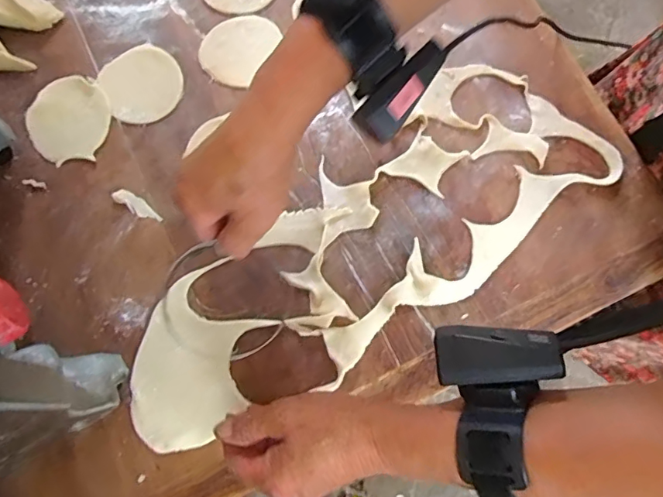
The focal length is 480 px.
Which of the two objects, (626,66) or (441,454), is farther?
(626,66)

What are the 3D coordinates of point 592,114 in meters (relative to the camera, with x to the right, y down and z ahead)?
(0.266, -0.137, 0.491)

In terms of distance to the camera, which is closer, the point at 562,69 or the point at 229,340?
the point at 229,340

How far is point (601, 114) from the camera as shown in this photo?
1.613ft

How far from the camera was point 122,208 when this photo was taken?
44.5 cm

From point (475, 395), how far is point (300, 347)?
17.6 cm

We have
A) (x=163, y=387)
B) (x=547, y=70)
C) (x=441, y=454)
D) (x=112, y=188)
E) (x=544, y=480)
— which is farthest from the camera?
(x=547, y=70)

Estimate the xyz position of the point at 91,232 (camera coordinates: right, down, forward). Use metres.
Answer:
(-0.220, -0.014, 0.439)

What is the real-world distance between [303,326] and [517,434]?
0.20 metres

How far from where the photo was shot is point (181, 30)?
1.628ft

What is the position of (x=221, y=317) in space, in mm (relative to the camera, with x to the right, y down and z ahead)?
(-97, 61, 423)

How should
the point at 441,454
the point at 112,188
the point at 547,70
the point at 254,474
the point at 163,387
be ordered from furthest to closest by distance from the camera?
the point at 547,70 > the point at 112,188 > the point at 163,387 > the point at 254,474 > the point at 441,454

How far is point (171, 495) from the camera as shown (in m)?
0.39

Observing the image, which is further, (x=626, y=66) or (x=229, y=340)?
(x=626, y=66)

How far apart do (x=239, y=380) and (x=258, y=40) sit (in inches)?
13.20

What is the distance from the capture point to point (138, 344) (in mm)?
412

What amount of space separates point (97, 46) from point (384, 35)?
34.3cm

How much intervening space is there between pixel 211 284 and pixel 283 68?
0.716 feet

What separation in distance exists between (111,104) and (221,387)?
28.9 centimetres

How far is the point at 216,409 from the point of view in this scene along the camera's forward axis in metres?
0.40

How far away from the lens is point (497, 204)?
18.14 inches

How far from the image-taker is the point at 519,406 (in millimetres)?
269

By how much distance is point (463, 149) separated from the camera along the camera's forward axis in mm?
471
